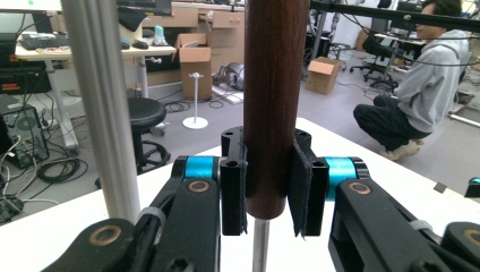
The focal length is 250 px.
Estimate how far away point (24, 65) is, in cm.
217.0
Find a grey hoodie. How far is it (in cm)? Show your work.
Position in the image: (426, 91)
Opposite edges: (413, 65), (454, 93)
Apparent size = √((454 − 413)² + (93 − 65)²) = 50 px
Real size ≈ 33.6 cm
Depth = focal length × real size / apparent size = 250 × 33.6 / 50 = 168.0 cm
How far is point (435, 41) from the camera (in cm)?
158.8
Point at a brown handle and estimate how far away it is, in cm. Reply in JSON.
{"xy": [275, 23], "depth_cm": 7.4}
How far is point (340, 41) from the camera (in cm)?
439.2
